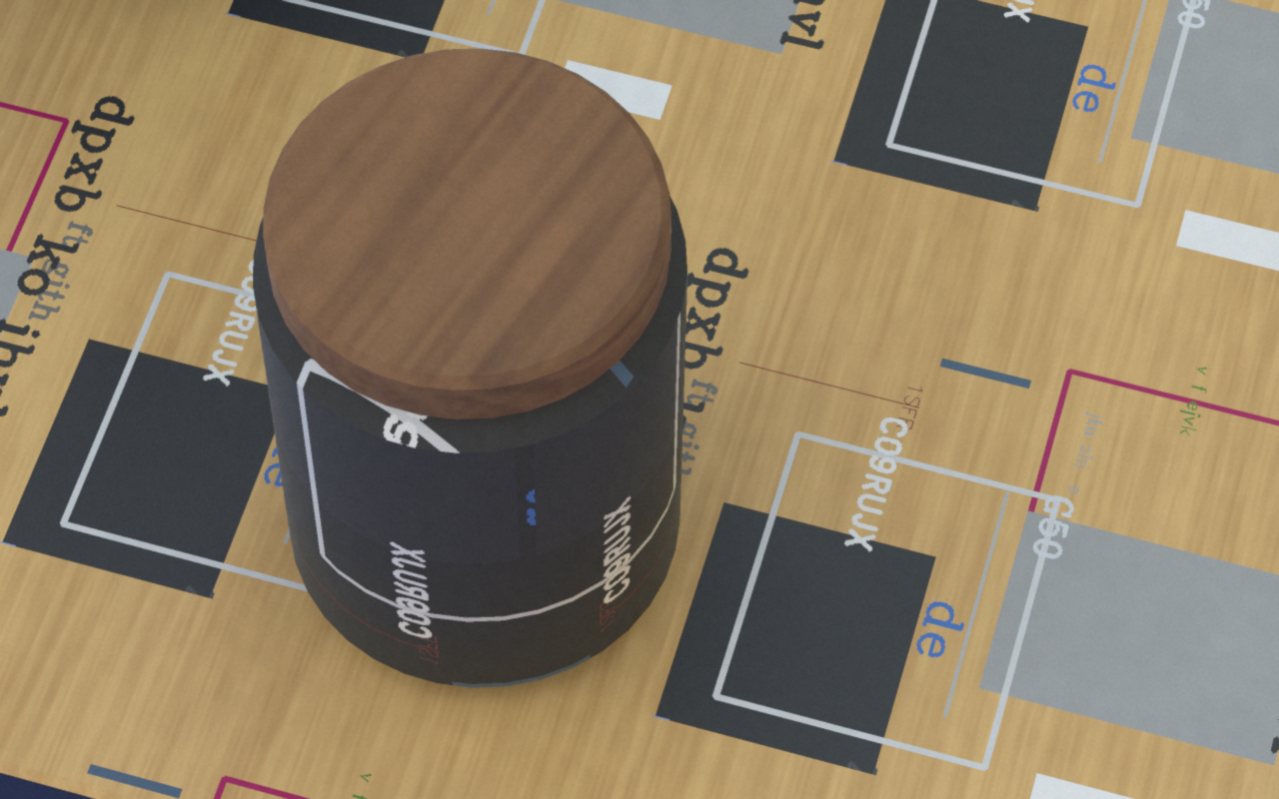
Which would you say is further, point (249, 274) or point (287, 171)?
point (249, 274)

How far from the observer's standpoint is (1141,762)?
0.845 meters

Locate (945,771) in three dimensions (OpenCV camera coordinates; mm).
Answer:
(66, 80, 844)

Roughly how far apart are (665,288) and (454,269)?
0.045 meters

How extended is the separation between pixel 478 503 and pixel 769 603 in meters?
0.110

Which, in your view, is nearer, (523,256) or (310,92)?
(523,256)

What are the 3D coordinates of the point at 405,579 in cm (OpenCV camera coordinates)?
(-4.9, 3.7, 80.9)

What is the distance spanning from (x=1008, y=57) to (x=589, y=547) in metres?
0.201

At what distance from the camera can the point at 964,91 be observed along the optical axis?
935 millimetres

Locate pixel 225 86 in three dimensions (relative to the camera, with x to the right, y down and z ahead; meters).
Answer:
(-0.099, -0.075, 0.934)

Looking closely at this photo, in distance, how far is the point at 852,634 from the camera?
0.861 m

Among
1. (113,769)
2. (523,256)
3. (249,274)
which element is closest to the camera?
(523,256)

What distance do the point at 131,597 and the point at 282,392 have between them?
0.103 meters

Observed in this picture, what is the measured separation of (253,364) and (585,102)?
15.1 cm

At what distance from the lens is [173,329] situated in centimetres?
90.0

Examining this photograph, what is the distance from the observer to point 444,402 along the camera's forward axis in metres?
0.749

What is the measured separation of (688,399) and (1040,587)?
0.300ft

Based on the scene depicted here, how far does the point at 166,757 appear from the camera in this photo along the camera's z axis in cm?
84.4

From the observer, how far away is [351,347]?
747 millimetres

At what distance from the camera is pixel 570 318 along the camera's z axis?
2.462ft

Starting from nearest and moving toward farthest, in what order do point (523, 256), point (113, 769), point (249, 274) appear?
point (523, 256) < point (113, 769) < point (249, 274)

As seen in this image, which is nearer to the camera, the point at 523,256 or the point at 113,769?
the point at 523,256

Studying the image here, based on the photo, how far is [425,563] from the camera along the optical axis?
80.0 centimetres
